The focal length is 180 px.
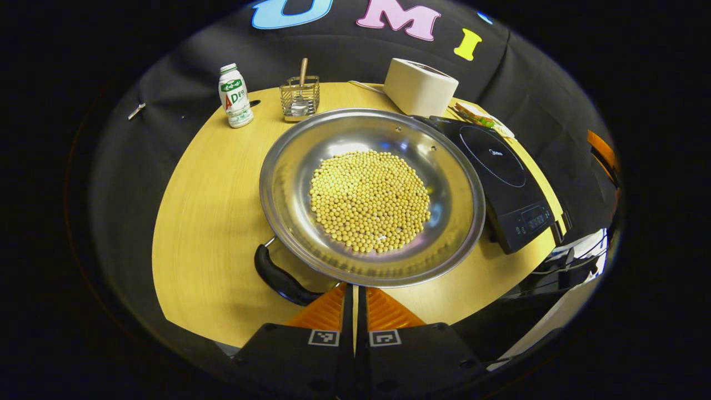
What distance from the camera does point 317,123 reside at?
0.701 ft

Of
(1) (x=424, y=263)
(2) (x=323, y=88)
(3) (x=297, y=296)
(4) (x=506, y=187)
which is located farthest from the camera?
(2) (x=323, y=88)

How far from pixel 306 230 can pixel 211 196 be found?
7.98 inches

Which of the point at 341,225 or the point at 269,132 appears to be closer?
the point at 341,225

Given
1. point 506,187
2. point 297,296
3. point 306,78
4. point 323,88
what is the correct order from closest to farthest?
point 297,296 < point 506,187 < point 306,78 < point 323,88

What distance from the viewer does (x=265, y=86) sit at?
0.501 meters

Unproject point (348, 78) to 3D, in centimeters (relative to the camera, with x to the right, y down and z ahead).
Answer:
(-2.8, -61.6, 59.1)

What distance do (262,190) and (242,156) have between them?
21.1 centimetres

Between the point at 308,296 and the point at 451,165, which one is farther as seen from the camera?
the point at 451,165

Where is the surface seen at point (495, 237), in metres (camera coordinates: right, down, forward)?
(0.242, 0.066, 0.232)

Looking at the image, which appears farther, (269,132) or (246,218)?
(269,132)

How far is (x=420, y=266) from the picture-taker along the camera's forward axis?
16.0 centimetres

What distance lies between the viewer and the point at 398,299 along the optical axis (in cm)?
18.8

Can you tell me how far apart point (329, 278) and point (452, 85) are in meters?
0.518

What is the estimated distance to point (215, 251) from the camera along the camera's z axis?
0.187 meters

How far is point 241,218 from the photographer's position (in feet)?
0.726

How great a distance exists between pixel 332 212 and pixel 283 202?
0.061 meters

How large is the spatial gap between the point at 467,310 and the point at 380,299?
194 millimetres

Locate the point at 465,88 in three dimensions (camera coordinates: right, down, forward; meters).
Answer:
(0.656, -0.775, 0.679)

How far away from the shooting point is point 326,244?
0.619 ft

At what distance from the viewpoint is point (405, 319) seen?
81mm

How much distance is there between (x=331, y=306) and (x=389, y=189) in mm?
184

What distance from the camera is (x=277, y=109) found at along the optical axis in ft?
1.270
